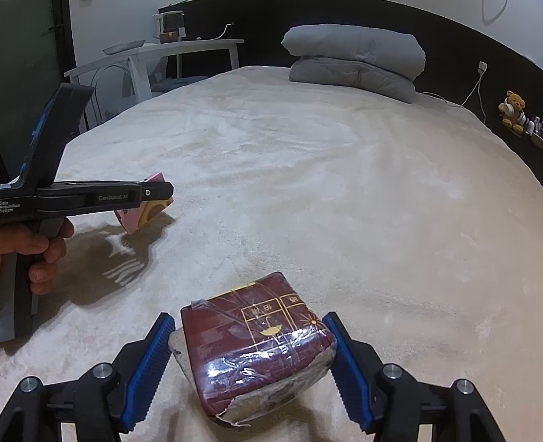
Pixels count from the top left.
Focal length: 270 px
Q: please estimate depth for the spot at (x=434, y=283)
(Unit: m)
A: 0.224 m
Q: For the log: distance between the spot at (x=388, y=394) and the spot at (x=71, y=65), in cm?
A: 181.7 cm
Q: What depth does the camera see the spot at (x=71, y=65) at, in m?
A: 1.052 m
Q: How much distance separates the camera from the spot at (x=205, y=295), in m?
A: 0.214 m
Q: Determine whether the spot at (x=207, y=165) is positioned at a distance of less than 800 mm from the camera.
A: yes
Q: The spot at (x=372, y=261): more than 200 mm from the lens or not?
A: yes
